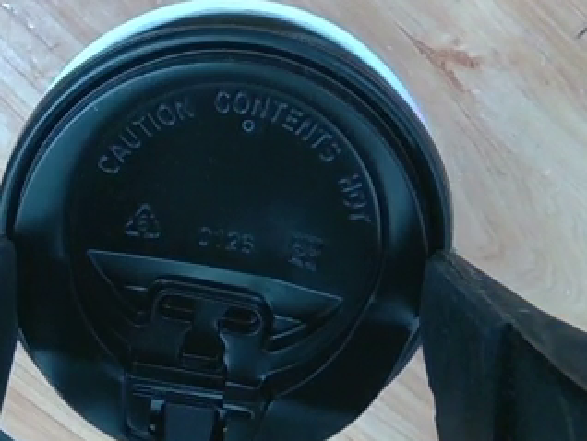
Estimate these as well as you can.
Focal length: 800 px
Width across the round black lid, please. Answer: 3.5 in.
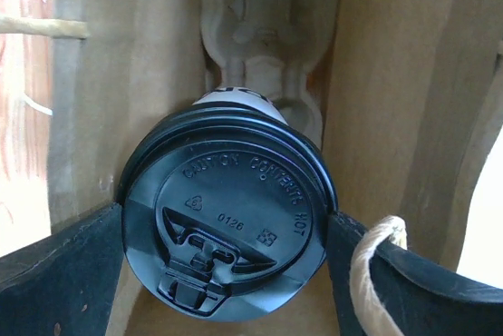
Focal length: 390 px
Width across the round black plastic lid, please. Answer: 3.1 in.
